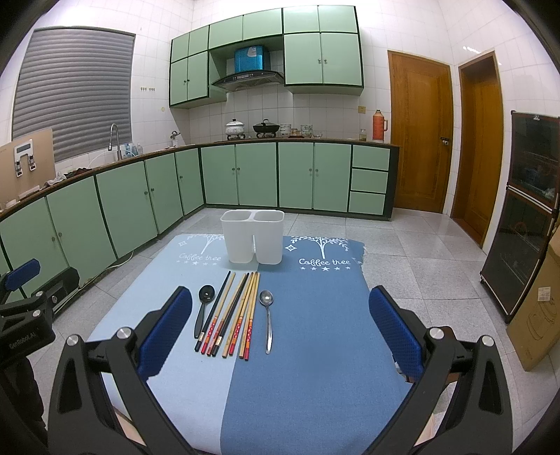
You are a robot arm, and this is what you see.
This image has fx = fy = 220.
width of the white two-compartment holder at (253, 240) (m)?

0.144

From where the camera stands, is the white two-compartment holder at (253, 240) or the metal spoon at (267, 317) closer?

metal spoon

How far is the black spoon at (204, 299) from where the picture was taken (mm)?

411

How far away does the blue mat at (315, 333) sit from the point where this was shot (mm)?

344

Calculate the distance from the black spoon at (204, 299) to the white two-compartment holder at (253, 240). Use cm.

19.3

